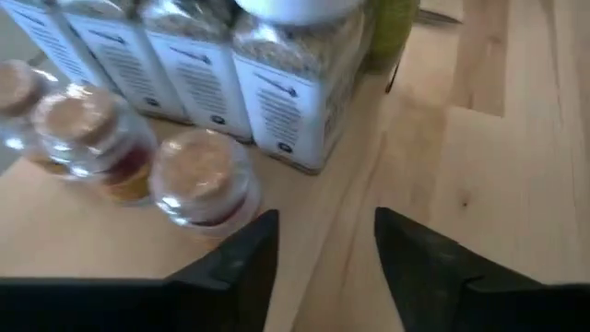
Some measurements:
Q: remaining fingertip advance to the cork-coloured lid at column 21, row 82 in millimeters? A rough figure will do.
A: 39
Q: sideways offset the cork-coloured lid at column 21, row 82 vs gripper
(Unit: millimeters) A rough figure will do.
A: 132 to the left
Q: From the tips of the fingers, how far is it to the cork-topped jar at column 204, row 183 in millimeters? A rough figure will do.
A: 46
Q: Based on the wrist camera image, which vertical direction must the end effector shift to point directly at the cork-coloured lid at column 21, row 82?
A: up
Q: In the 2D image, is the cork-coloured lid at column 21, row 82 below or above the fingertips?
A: above
